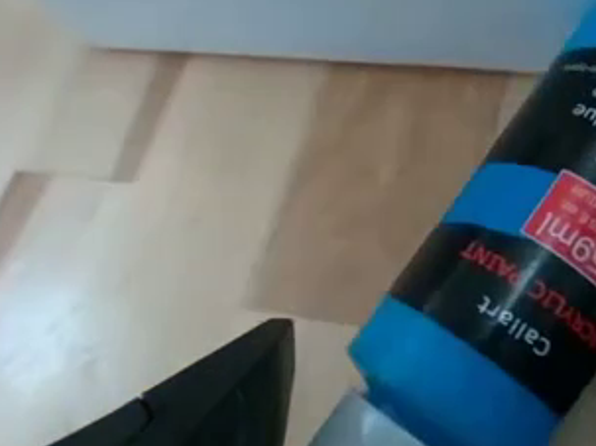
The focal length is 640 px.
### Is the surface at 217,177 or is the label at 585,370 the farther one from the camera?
surface at 217,177

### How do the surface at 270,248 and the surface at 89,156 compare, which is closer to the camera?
surface at 270,248

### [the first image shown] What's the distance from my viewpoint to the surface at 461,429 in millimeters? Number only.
81

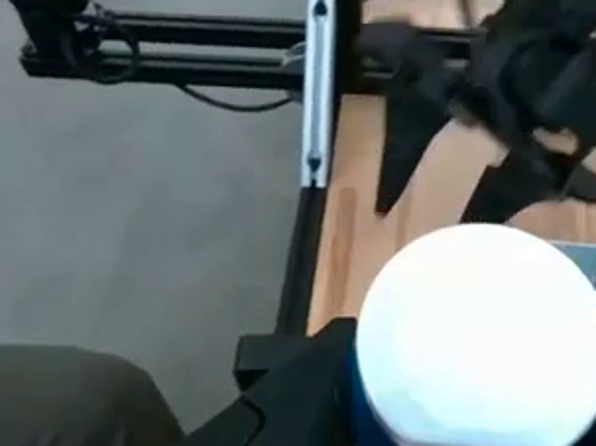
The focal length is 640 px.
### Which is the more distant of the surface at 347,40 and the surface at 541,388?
surface at 347,40

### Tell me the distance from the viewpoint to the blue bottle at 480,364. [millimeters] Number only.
68

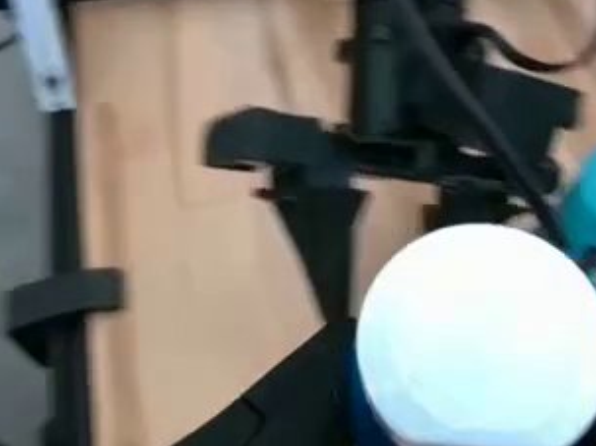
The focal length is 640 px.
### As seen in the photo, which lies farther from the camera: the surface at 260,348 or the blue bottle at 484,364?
surface at 260,348

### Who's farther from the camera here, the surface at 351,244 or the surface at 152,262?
surface at 152,262

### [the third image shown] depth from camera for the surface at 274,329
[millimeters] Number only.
365

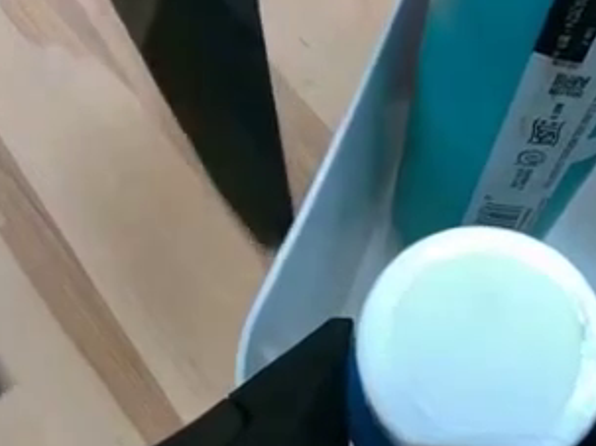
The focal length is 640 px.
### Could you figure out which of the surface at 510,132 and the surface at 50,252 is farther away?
surface at 50,252

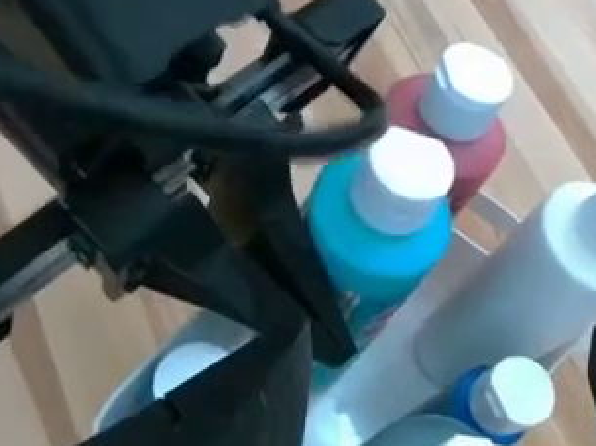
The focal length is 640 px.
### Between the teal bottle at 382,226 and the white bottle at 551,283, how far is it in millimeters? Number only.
74

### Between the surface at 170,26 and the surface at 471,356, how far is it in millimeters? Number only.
206

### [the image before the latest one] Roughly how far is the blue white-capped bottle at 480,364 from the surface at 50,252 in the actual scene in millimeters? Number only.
166

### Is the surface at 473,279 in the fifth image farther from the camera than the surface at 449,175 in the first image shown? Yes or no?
yes

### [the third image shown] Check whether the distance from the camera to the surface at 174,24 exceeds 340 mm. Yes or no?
yes

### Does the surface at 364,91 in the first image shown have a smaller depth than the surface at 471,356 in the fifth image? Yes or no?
yes

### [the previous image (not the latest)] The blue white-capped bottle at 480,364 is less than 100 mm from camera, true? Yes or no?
yes

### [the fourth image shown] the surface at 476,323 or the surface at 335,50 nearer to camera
surface at 476,323

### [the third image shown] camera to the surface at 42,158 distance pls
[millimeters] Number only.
444

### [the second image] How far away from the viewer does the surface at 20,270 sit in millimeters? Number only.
1510

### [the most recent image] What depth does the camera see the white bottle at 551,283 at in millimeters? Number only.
223

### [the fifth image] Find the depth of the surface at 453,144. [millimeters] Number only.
223

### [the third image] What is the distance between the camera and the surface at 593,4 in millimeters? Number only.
509

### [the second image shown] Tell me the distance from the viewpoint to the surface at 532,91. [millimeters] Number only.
336

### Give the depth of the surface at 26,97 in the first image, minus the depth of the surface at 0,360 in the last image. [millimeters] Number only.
-108

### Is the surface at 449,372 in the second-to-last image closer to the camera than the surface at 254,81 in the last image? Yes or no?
yes

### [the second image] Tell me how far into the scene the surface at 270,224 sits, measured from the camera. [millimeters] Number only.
1520

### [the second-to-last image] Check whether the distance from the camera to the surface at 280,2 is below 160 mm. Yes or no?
no

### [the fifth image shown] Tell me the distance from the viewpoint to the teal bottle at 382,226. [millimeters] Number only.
198

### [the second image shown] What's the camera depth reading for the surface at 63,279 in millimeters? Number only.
1483

